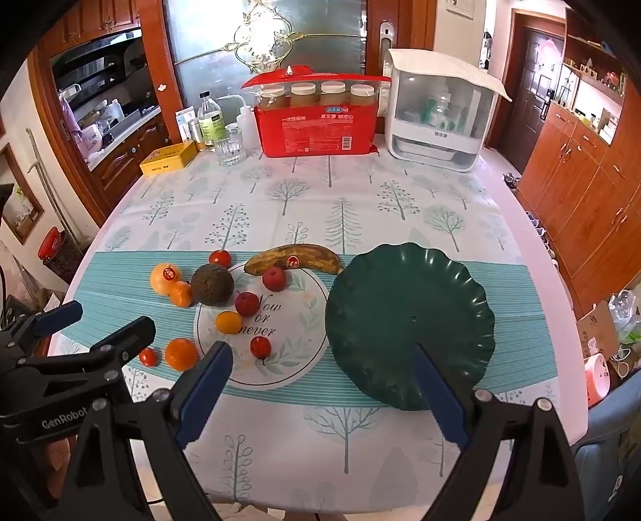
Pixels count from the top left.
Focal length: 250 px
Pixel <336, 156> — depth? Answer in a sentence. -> Seen from the camera, pixel <336, 156> lies at a depth of 57.4 cm.
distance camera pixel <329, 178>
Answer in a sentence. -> The estimated depth of pixel <329, 178> from the camera is 51.7 cm.
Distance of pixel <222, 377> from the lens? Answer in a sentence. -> The camera's distance to pixel <222, 377> comes out to 10.3 cm.
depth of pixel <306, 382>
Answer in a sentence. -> Pixel <306, 382> sits 28.0 cm from the camera.
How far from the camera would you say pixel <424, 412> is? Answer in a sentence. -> From the lens, pixel <424, 412> is about 25.0 cm away.
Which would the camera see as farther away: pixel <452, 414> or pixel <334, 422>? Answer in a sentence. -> Checking pixel <452, 414> against pixel <334, 422>, the farther from the camera turns out to be pixel <334, 422>.
